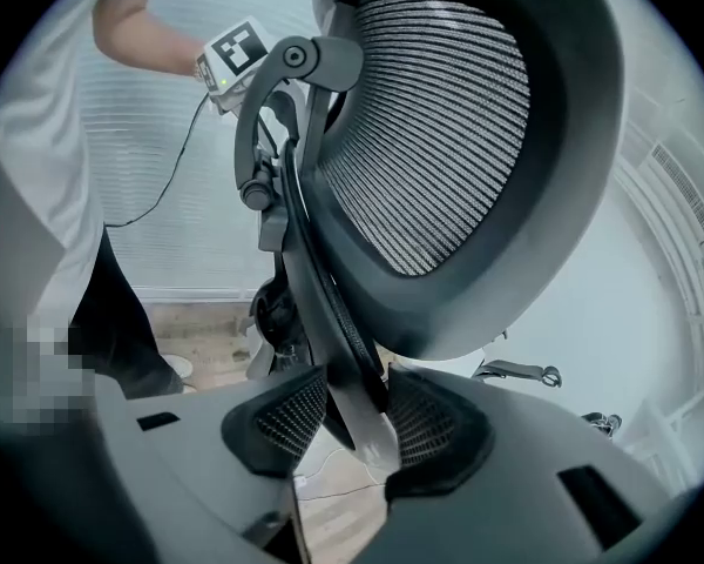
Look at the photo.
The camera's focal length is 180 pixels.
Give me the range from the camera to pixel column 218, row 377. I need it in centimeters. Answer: About 70.4 centimeters.
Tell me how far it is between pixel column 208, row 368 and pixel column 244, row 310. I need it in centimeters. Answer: About 37.2 centimeters.
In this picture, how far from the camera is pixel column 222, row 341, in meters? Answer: About 0.815 meters.
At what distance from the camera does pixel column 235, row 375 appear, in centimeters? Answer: About 75.5 centimeters.
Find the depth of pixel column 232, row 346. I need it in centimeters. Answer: About 83.7 centimeters.
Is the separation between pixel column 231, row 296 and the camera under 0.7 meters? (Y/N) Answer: N.
